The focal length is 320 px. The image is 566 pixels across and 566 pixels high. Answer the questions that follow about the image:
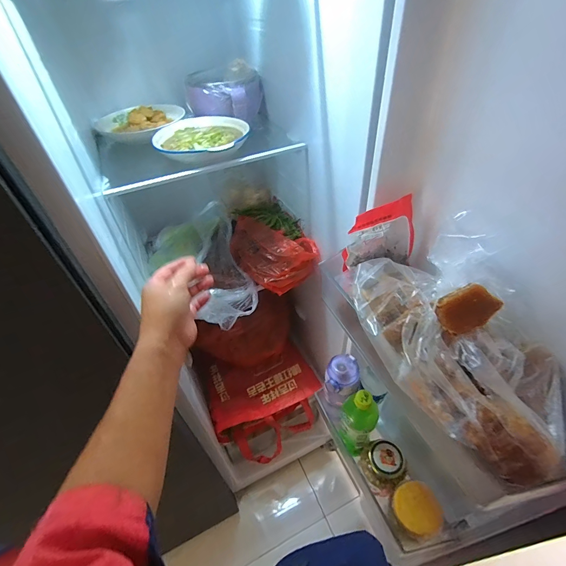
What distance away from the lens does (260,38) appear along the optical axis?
2.169ft

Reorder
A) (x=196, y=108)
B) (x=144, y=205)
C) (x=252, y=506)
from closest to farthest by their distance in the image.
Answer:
(x=196, y=108) → (x=144, y=205) → (x=252, y=506)

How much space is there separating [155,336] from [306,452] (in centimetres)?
119.0

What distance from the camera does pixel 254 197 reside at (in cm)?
89.9

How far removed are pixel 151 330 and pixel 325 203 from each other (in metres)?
0.44

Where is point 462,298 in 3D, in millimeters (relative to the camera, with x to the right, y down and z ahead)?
(173, 15, 304)

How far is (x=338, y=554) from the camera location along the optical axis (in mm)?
229

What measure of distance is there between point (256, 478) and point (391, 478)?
0.83 metres

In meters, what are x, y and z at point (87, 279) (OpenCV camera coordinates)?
(-0.237, -0.004, 0.384)

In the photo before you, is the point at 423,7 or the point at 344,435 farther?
the point at 344,435

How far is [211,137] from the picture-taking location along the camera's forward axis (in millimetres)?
606

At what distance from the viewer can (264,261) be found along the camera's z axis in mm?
744

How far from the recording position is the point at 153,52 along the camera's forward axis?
76.9cm

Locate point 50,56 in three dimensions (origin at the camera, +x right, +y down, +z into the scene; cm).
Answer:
(-48.2, -46.8, 65.3)

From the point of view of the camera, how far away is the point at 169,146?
0.62 meters

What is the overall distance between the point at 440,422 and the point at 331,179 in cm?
44.6

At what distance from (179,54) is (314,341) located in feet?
2.90

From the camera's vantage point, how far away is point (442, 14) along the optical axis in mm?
309

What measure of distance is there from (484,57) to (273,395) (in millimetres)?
953

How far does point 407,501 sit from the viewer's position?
20.66 inches

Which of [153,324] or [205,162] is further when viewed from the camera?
[205,162]

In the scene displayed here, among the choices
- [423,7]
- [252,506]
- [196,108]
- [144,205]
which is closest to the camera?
[423,7]

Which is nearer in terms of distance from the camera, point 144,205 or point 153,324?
point 153,324
